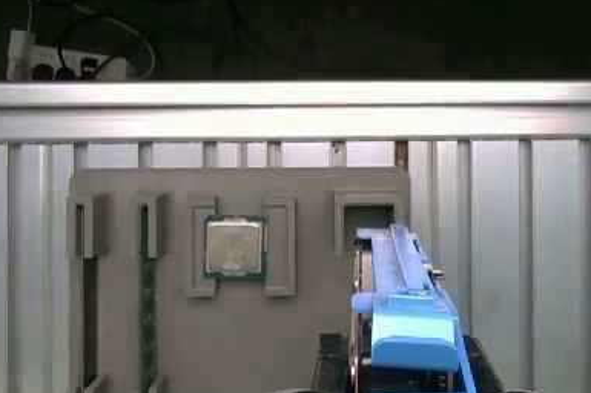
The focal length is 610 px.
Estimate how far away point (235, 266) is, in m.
0.358
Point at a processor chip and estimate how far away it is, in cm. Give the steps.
Position in the image: (234, 238)
Opposite edges: (235, 217), (235, 277)
Span in the image = 277 - 217 = 60 px
Actual span ≈ 3.5 cm
Depth = focal length × actual span / span in the image = 610 × 3.5 / 60 = 35.6 cm
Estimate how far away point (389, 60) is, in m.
1.212
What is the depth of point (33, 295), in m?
0.371
